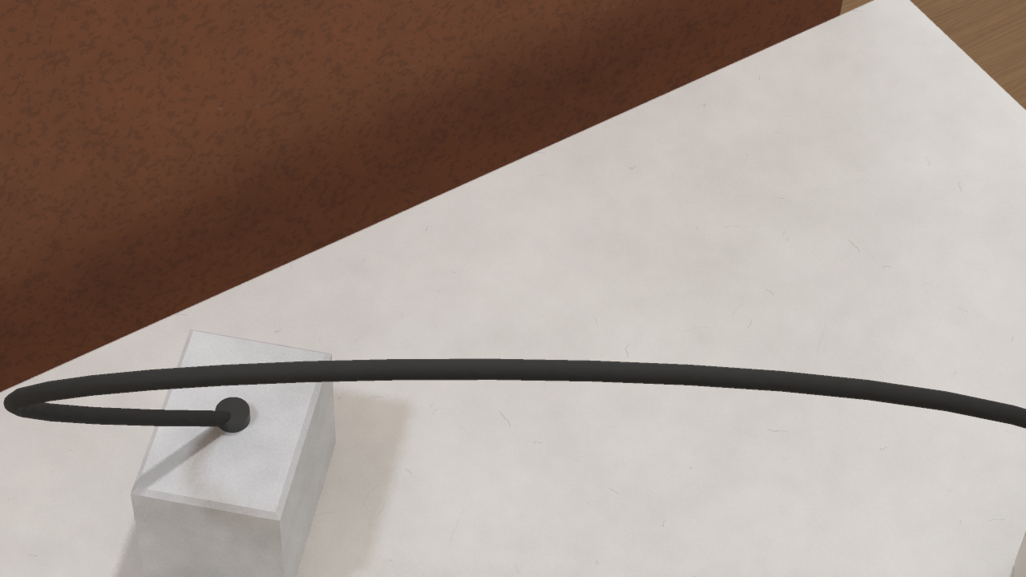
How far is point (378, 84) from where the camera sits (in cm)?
101.9

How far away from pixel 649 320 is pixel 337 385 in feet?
0.443

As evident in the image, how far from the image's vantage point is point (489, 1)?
1.022 metres

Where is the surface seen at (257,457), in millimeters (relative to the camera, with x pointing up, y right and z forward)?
(-62, -94, 850)

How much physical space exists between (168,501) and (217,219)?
21.1cm

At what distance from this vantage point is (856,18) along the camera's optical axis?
1.098m

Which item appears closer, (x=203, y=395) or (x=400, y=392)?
(x=203, y=395)

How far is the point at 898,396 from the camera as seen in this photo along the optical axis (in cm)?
67.6

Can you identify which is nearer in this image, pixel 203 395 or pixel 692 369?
pixel 692 369

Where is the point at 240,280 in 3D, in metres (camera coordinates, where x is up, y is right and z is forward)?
(0.003, -0.125, 1.060)

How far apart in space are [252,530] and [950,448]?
290 millimetres

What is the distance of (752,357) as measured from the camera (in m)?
0.966

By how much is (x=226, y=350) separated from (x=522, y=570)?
0.142m

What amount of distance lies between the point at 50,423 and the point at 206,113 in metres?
0.145

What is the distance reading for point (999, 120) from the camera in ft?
3.472

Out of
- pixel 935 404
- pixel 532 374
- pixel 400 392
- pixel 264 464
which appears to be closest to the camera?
pixel 532 374

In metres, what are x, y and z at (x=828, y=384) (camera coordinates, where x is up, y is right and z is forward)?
(-0.028, 0.091, 0.665)

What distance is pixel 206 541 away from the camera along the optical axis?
2.806 feet

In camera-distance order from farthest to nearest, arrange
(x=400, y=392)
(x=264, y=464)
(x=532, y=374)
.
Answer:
1. (x=400, y=392)
2. (x=264, y=464)
3. (x=532, y=374)

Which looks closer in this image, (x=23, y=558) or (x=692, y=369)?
(x=692, y=369)

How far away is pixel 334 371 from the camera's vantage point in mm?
639

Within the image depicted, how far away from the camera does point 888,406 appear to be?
952 mm

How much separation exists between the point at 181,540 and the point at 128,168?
18.3 centimetres
